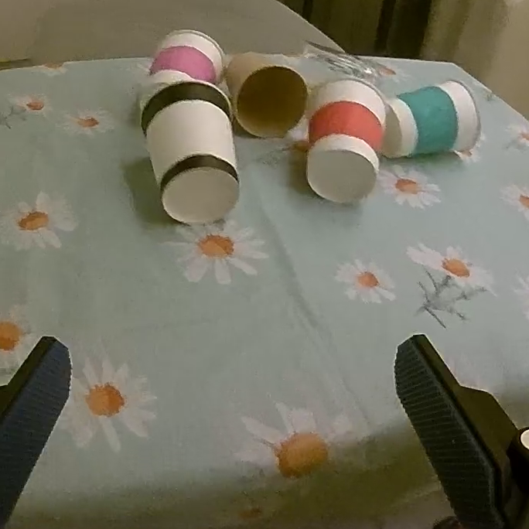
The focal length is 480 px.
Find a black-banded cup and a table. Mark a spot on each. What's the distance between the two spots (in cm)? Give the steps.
Black-banded cup: pixel (190, 151), depth ≈ 31.3 cm
Table: pixel (310, 335), depth ≈ 27.1 cm
Gap in the image plane ≈ 13.4 cm
Depth gap = 31.3 - 27.1 = 4.2 cm
Distance = √(gap in the image plane² + depth gap²) = √(13.4² + 4.2²) = 14.0 cm
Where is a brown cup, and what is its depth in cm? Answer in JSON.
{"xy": [270, 98], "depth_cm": 44.0}
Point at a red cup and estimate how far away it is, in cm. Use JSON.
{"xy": [343, 141], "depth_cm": 34.2}
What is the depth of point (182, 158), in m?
0.310
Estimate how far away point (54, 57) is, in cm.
68.4
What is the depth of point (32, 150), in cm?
39.7
